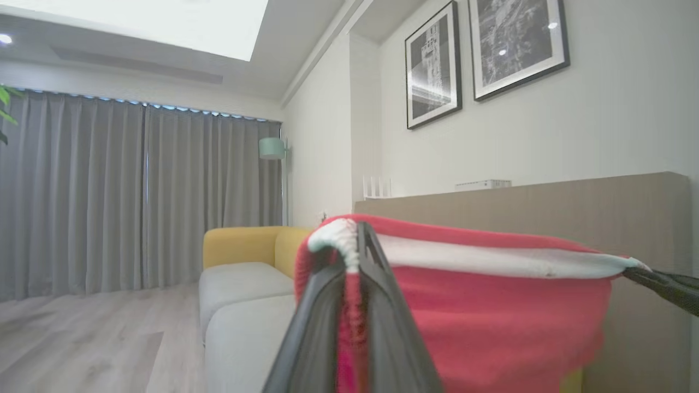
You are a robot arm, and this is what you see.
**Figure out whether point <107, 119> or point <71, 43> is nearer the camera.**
Point <71, 43> is the nearer one.

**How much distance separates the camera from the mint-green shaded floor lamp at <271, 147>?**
It's 3.01 m away.

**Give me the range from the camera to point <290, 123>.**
3.28 m or so.

